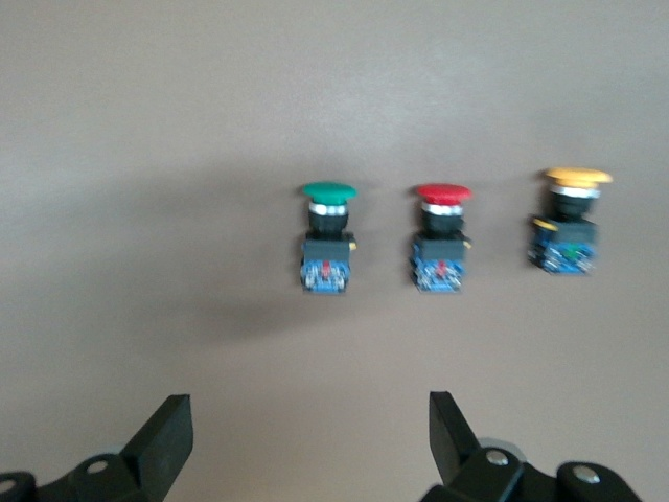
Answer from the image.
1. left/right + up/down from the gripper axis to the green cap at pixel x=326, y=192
right: 0.5cm, up: 8.7cm
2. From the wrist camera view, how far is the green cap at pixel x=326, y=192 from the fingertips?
15.2cm
